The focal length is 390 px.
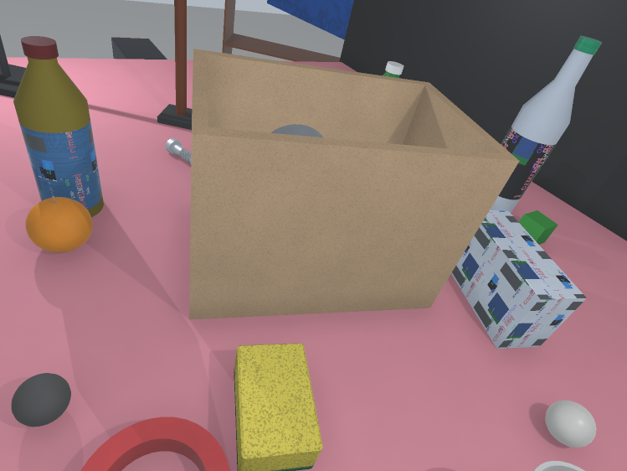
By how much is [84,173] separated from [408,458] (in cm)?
47.0

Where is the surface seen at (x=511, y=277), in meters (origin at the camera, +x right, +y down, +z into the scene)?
(0.233, 0.049, 0.463)

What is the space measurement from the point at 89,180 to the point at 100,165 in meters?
0.14

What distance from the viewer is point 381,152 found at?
0.34m

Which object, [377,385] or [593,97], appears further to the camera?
[593,97]

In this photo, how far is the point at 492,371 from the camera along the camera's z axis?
1.496ft

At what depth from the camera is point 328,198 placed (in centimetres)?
35.5

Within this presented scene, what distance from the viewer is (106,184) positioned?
568 mm

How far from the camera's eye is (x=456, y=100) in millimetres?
988

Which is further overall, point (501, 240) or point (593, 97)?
point (593, 97)

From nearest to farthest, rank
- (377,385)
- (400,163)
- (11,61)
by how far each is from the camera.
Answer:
(400,163) < (377,385) < (11,61)

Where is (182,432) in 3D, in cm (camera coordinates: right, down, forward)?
(-10.5, 15.8, 31.5)

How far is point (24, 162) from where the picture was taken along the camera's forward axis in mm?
569

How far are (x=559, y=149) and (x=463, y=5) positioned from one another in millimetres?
407

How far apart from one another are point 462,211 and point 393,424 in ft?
0.73

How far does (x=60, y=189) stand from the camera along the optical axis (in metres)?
0.47

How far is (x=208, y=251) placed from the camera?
36.6 cm
